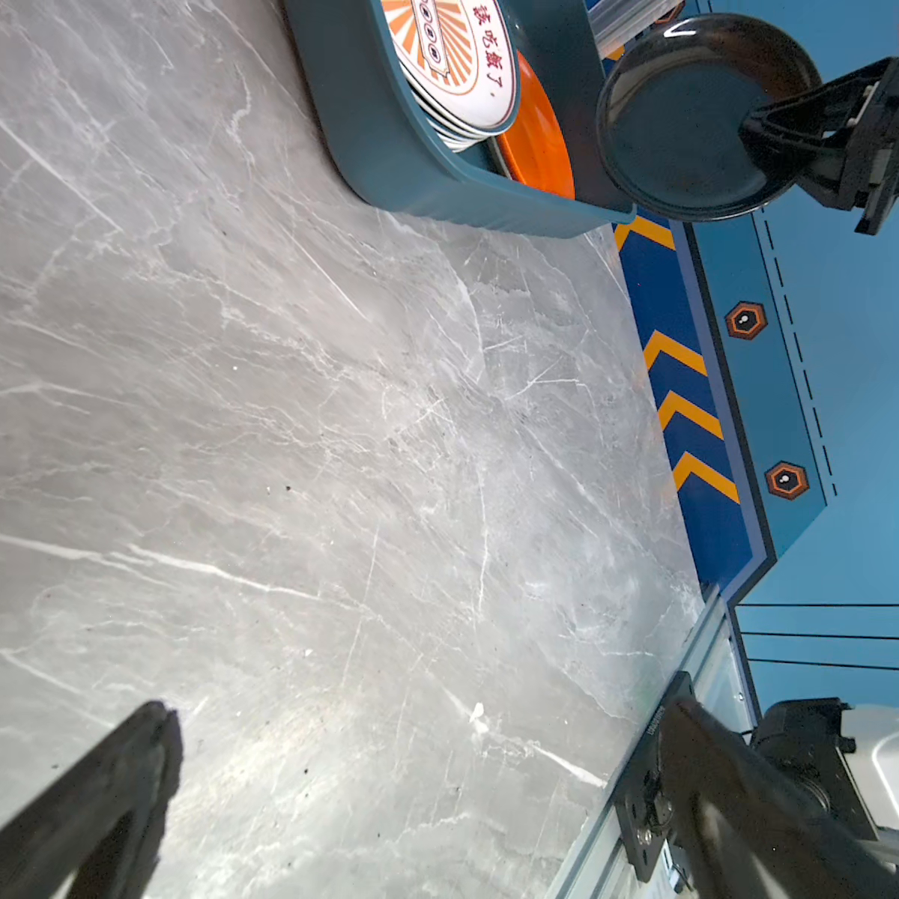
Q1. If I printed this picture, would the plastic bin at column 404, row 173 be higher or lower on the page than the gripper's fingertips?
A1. Higher.

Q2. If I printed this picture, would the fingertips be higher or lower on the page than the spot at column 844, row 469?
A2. Lower.

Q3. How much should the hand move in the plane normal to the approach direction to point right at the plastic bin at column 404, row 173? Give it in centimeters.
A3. Left: 0.4 cm and up: 8.7 cm.

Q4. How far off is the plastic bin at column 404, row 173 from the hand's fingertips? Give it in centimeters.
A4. About 25.3 cm.

